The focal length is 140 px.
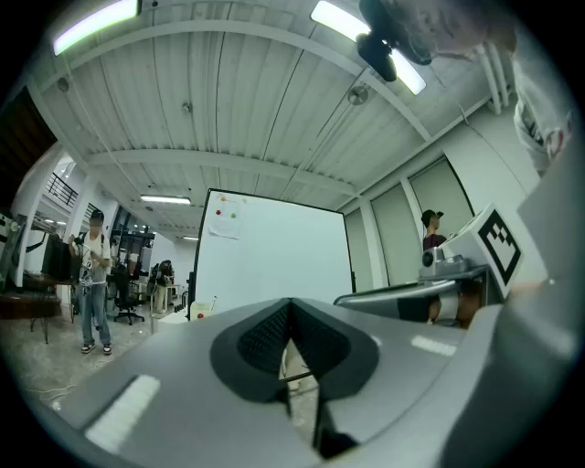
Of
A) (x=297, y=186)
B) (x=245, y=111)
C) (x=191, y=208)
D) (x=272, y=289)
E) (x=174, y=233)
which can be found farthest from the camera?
(x=174, y=233)

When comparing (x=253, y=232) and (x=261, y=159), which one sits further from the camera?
(x=261, y=159)

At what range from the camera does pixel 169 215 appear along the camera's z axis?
3.17 m

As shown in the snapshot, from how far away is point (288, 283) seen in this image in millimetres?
825

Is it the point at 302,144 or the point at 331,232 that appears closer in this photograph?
the point at 331,232

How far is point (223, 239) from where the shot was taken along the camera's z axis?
74.4 cm

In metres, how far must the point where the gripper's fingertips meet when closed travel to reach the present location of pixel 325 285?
0.91

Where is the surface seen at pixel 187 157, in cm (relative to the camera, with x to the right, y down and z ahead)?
(-144.7, -104.6, 150.1)

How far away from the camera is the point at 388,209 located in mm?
2137

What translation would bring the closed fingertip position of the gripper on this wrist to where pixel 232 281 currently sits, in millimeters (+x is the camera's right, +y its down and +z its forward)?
(-336, 217, 591)

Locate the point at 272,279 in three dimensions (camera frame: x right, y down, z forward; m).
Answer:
(-0.116, 0.278, 0.796)

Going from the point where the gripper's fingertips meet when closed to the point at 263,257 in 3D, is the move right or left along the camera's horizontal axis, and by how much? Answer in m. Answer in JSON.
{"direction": "left", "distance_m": 0.180}

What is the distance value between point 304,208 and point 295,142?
1.14 metres

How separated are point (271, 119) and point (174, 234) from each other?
15.298ft

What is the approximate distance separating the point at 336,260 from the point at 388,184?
191.4cm

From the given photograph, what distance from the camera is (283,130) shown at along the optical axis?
1.43 meters

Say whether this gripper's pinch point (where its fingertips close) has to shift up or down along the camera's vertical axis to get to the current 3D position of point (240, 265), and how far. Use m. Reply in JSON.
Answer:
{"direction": "down", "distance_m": 0.132}

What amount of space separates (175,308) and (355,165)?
3359mm

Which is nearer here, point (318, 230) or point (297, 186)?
point (318, 230)

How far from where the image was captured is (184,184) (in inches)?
85.17

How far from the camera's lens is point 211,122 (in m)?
1.22

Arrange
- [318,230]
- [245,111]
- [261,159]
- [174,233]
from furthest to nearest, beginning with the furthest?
[174,233] → [261,159] → [245,111] → [318,230]

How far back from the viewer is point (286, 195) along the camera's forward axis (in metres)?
2.67

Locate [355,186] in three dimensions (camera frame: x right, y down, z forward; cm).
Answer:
(122.5, -90.1, 248.3)

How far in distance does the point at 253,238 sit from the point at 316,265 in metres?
0.47

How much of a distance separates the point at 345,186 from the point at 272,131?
1595 millimetres

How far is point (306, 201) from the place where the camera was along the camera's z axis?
9.591 ft
